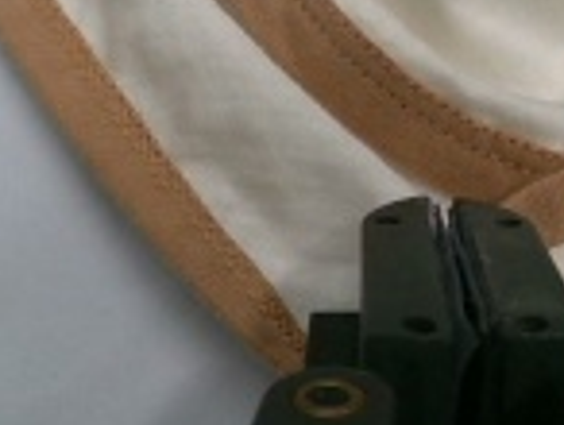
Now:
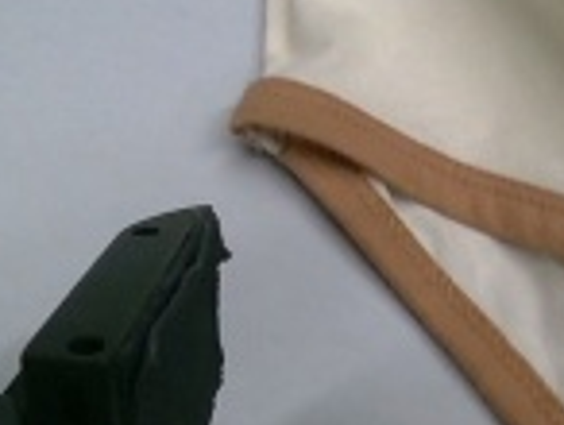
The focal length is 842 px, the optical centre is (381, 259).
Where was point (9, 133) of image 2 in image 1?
out of view
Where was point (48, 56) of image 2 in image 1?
out of view
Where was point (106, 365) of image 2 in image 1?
on the gripper
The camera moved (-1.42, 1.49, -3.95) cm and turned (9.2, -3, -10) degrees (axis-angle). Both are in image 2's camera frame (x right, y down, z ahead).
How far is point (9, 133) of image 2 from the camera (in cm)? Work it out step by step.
In image 1: out of view, so can't triangulate
Depth ≈ 14.4 cm
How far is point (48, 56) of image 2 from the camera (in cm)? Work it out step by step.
In image 1: out of view, so can't triangulate
Depth ≈ 15.6 cm
